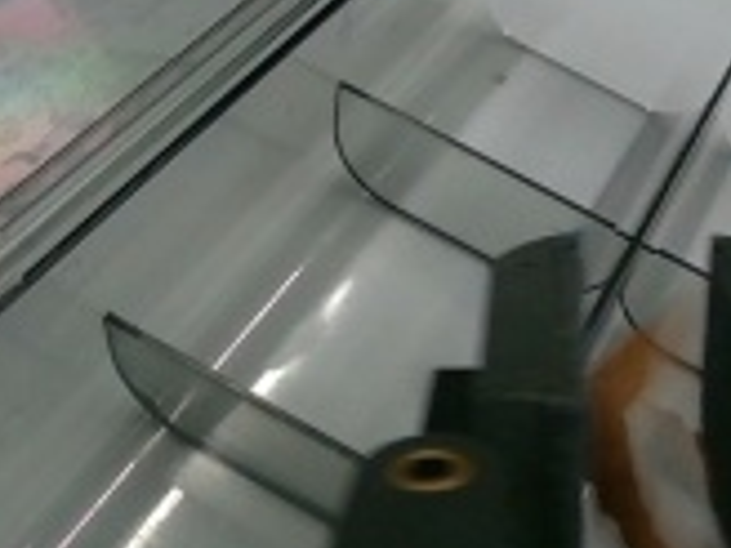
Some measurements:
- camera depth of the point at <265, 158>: 169 mm.
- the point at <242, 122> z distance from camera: 154 mm.
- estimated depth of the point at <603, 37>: 208 mm.
